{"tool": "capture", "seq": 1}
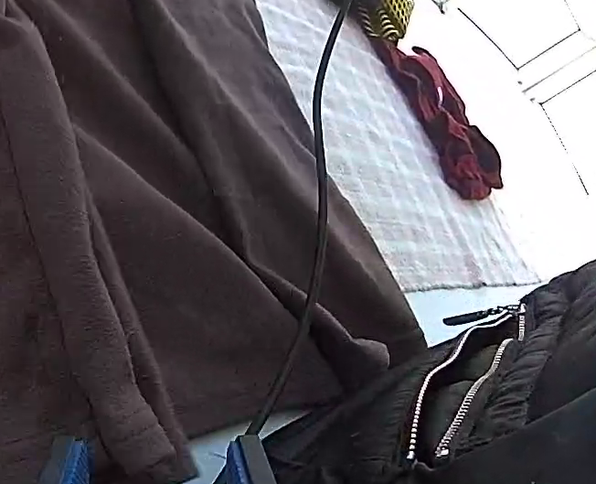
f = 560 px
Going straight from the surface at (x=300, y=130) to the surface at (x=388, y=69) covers 28.6 cm.
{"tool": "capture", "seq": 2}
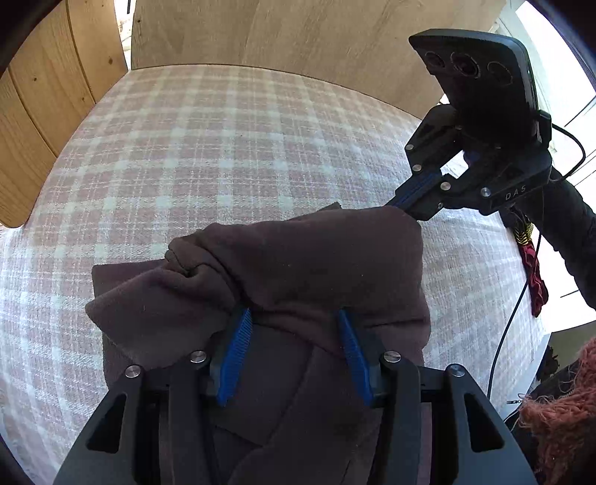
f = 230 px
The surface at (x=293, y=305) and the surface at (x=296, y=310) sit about 0.3 cm from each other.
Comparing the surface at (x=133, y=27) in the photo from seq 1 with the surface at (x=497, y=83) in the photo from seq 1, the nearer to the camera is the surface at (x=133, y=27) in the photo from seq 1.
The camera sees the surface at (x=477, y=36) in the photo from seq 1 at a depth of 121.0 cm.
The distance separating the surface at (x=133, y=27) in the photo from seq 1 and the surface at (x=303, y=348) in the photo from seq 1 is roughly 17.8 cm.
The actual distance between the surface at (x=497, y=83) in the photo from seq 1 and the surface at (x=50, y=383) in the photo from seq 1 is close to 110.9 cm.
